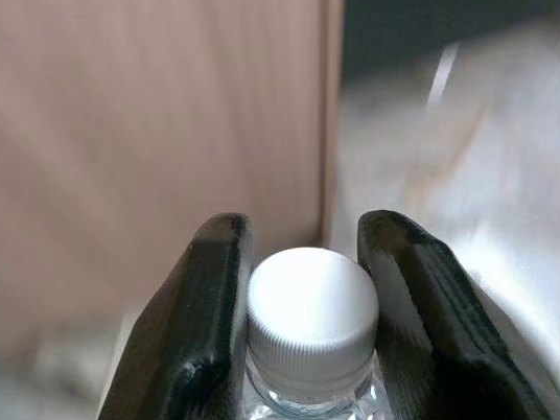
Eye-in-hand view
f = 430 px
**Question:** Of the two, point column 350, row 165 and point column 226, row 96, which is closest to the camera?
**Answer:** point column 226, row 96

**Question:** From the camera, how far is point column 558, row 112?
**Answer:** 88.3 centimetres

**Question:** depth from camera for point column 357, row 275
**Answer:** 8.8 centimetres

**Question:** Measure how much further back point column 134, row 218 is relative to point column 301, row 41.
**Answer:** 11.9 centimetres

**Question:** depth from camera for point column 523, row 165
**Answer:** 84.0 centimetres

